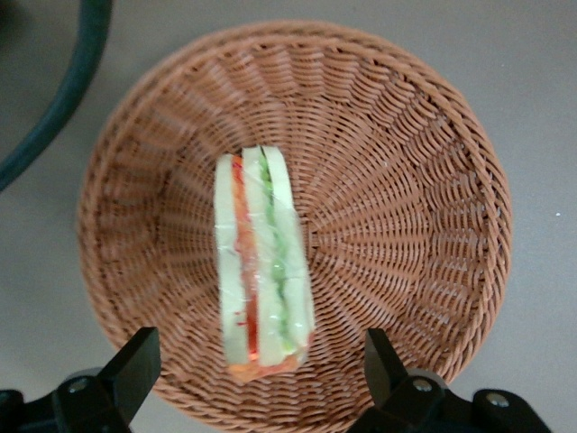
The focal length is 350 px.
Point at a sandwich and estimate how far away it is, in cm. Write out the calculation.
Location: (262, 265)
Edge pixels: (217, 267), (306, 258)
Span in the image = sqrt((306 - 217)**2 + (267 - 258)**2) = 89 px
Actual span ~ 5.0 cm
Distance = focal length * actual span / span in the image = 350 * 5.0 / 89 = 19.7 cm
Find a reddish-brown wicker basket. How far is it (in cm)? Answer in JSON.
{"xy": [406, 207], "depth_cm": 26.6}
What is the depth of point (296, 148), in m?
0.263
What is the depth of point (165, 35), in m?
0.271
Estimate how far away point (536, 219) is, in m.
0.280
